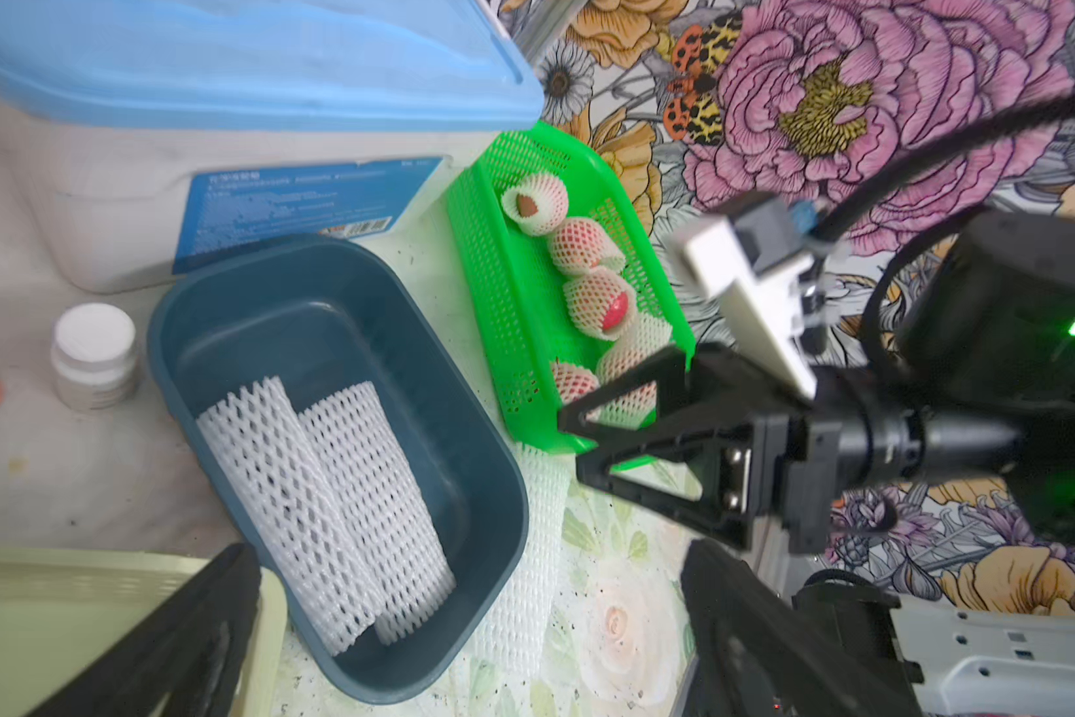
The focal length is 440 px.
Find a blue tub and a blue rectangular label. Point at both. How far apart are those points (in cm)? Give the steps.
Blue tub: pixel (304, 312), depth ~ 34.3 cm
Blue rectangular label: pixel (348, 200), depth ~ 32.3 cm
Gap across the image ~ 8.6 cm
Depth gap = 34.3 - 32.3 = 2.0 cm
Distance = sqrt(gap across the image**2 + depth gap**2) = sqrt(8.6**2 + 2.0**2) = 8.8 cm
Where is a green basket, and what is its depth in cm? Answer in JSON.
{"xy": [531, 336], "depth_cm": 36.1}
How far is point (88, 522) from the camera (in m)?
0.23
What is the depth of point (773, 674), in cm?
7.0
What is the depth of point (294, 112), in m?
0.19
